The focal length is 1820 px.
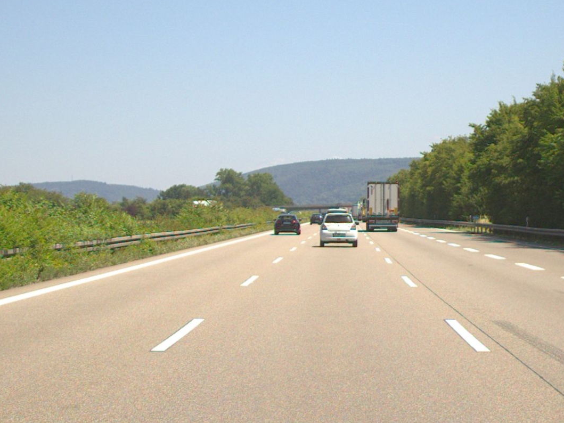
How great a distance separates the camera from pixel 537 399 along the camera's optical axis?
14536 millimetres

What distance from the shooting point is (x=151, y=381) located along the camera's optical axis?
52.9ft

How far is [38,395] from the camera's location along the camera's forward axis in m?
14.8

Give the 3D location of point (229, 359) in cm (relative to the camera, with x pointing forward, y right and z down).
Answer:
(1846, -53, 148)

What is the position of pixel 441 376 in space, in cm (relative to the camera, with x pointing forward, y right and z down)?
(1662, 146, 150)

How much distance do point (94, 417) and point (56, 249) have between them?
2899 cm

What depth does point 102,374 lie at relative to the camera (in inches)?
667

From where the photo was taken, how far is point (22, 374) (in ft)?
55.3

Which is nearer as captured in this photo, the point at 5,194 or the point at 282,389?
the point at 282,389

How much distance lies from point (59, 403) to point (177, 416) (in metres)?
1.37

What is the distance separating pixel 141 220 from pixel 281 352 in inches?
1694

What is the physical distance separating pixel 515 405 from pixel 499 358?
14.3ft

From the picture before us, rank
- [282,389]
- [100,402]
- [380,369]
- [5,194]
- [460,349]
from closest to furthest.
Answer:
[100,402] → [282,389] → [380,369] → [460,349] → [5,194]

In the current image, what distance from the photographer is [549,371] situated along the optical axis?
17014 millimetres

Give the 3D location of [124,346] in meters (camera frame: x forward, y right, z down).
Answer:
(19.99, -1.71, 1.46)

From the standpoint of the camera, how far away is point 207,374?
1686cm

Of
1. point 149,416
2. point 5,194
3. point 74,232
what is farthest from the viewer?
point 74,232

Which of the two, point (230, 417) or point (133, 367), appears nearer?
point (230, 417)

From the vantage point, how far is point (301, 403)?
46.9 ft

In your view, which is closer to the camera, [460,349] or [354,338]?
[460,349]

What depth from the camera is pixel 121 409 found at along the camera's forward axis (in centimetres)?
1384

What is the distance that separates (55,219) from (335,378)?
29086 mm

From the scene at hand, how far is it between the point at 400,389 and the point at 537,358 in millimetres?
3840
